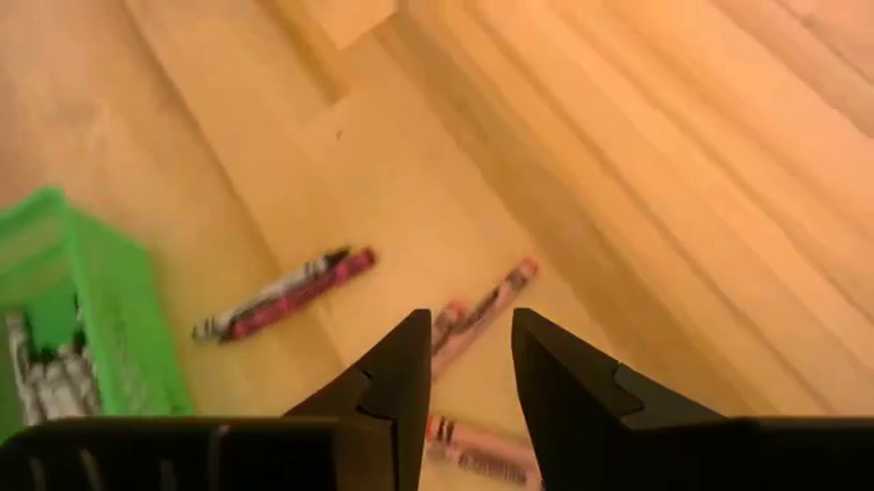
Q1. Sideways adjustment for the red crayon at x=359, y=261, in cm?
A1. 4.7 left

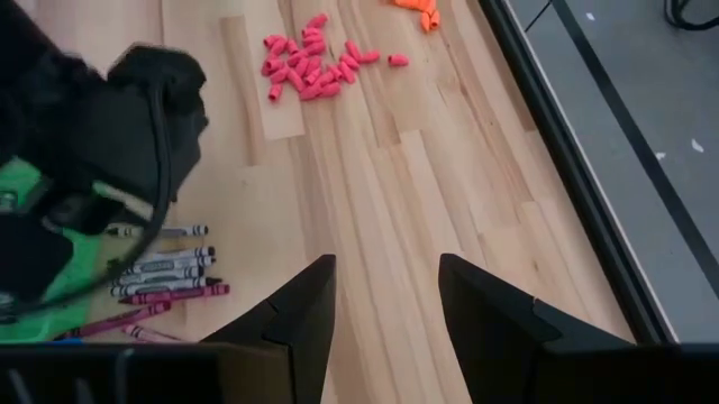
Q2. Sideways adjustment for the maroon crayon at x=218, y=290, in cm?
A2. 13.1 left

